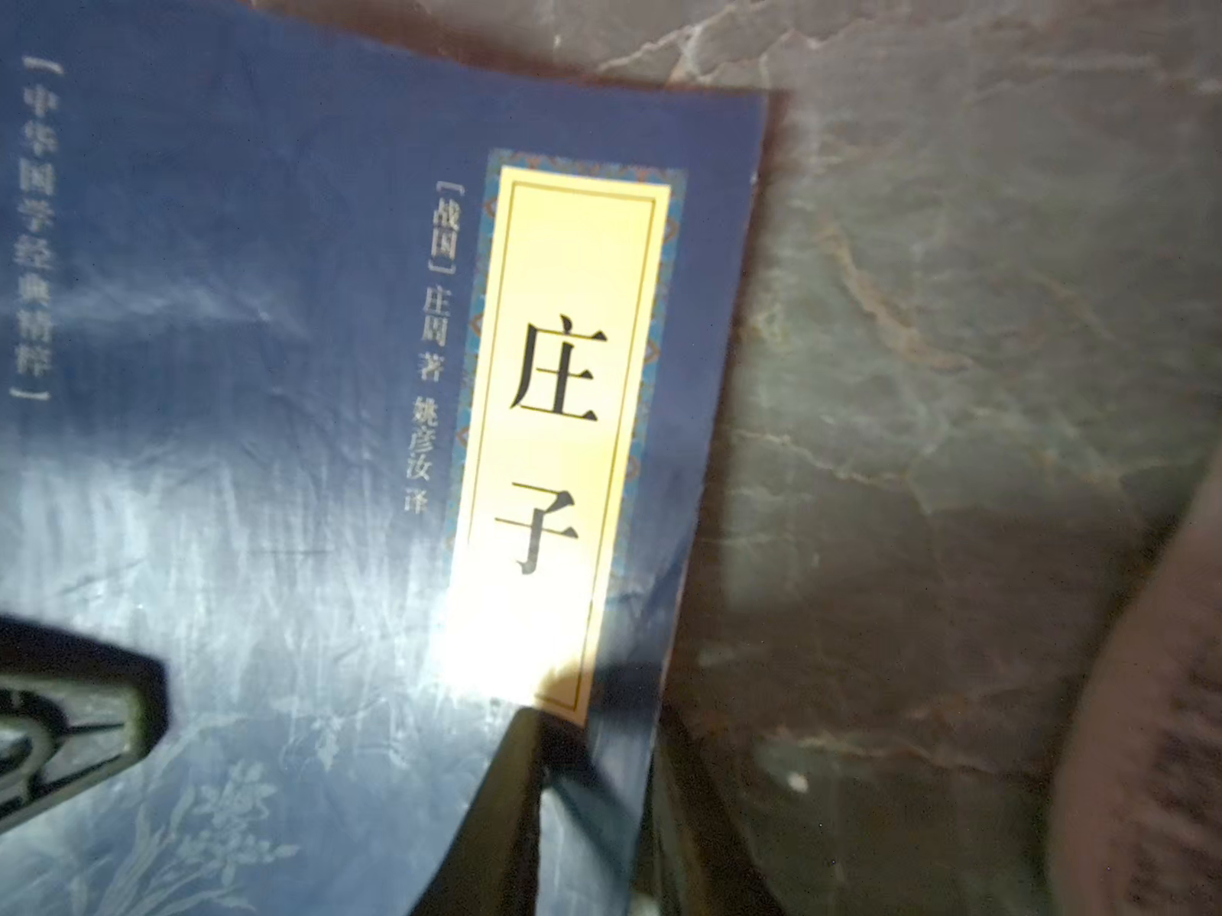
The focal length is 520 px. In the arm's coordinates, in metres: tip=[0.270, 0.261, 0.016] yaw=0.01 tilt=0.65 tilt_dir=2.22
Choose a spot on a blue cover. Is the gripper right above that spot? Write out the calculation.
Blue cover: pixel (151, 422)
Spot straight below the gripper: (596, 746)
Error right in the picture ≈ -0.071 m
Error up in the picture ≈ 0.056 m
Picture right, in the arm's axes = (cos(yaw), sin(yaw)) = (cos(0.01), sin(0.01)) = (1.000, 0.010)
Picture up, in the arm's axes = (-sin(yaw), cos(yaw)) = (-0.010, 1.000)
Move = error right * picture right + error up * picture up = -0.071 * (1.000, 0.010) + 0.056 * (-0.010, 1.000) = (-0.072, 0.055) m
Goal = tip + move = (0.270, 0.261) + (-0.072, 0.055) = (0.198, 0.316) m
Distance to move = sqrt((-0.072)^2 + 0.055^2) = 0.091 m
Lined up (within 0.02 m)? 0.091 >= 0.02, so no
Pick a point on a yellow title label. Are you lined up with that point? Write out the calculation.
Yellow title label: pixel (579, 231)
Spot straight below the gripper: (596, 746)
Error right in the picture ≈ 0.003 m
Error up in the picture ≈ 0.085 m
Picture right, in the arm's axes = (cos(yaw), sin(yaw)) = (cos(0.01), sin(0.01)) = (1.000, 0.010)
Picture up, in the arm's axes = (-sin(yaw), cos(yaw)) = (-0.010, 1.000)
Move = error right * picture right + error up * picture up = 0.003 * (1.000, 0.010) + 0.085 * (-0.010, 1.000) = (0.002, 0.085) m
Goal = tip + move = (0.270, 0.261) + (0.002, 0.085) = (0.272, 0.346) m
Distance to move = sqrt(0.002^2 + 0.085^2) = 0.085 m
Lined up (within 0.02 m)? 0.085 >= 0.02, so no
